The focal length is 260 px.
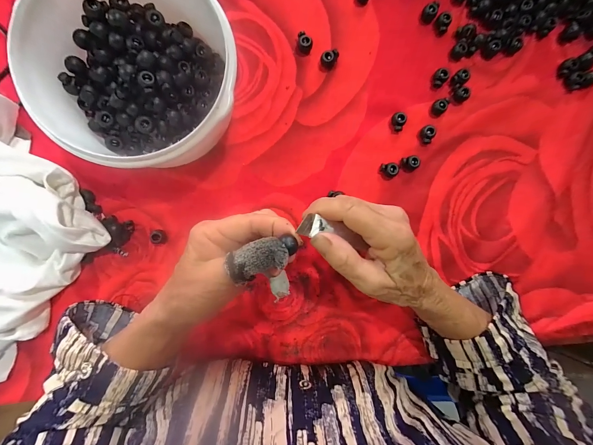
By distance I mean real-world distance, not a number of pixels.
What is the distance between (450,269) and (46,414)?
403 mm

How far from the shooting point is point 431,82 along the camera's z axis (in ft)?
0.948

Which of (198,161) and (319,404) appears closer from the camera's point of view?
(319,404)

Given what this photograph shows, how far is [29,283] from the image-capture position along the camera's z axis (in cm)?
23.9

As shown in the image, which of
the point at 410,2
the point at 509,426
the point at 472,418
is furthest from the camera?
the point at 410,2

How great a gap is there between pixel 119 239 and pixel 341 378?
0.260 meters

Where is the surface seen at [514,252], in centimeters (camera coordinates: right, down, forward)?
(23.9, 3.3, 28.8)

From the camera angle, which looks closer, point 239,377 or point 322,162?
point 239,377

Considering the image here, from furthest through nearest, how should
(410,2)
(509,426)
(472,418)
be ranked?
(410,2) > (472,418) > (509,426)

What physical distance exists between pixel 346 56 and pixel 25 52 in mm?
279

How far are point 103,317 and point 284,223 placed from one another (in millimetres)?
221

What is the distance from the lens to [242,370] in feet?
0.832

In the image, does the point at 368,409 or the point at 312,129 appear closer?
the point at 368,409

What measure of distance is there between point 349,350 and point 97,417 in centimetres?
23.7

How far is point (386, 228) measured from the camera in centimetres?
18.0

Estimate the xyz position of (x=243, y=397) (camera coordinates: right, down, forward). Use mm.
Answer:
(-46, 151, 226)

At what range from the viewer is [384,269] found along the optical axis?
0.195 meters

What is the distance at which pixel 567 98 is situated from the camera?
0.298 meters

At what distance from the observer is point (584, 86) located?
0.970 ft

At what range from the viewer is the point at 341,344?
11.21 inches

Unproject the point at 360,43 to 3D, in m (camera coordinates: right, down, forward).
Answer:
(0.069, -0.193, 0.283)

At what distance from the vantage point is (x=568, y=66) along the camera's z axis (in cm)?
29.2

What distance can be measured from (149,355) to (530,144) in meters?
0.443
